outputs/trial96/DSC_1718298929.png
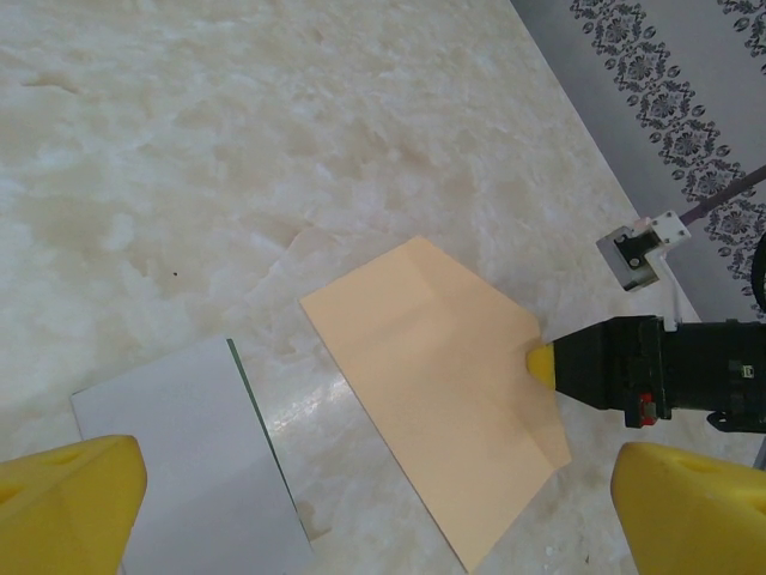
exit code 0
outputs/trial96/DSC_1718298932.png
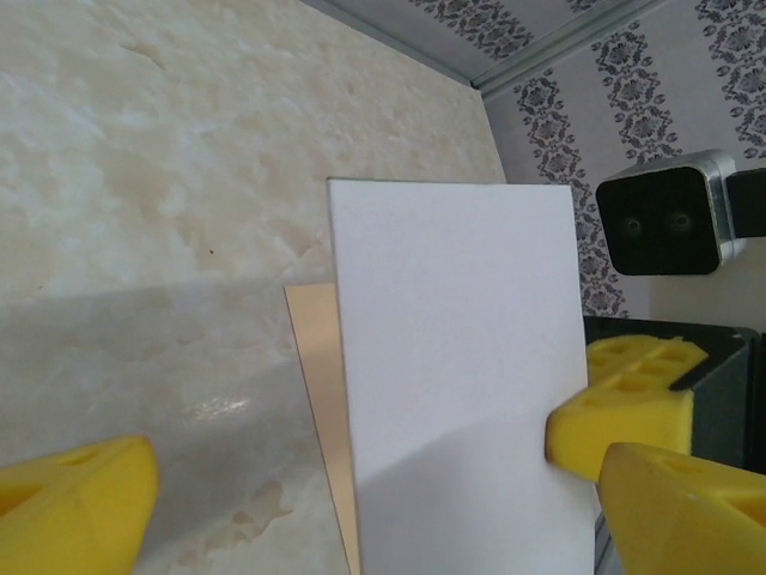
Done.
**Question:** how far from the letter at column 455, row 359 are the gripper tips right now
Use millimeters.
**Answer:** 35 mm from the fingertips.

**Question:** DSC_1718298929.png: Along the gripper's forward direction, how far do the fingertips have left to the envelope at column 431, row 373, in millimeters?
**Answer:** Roughly 228 mm.

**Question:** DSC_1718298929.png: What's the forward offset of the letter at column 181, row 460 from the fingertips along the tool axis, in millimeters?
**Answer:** About 119 mm, forward only.

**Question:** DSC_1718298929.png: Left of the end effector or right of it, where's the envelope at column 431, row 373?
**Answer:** Right for the envelope at column 431, row 373.

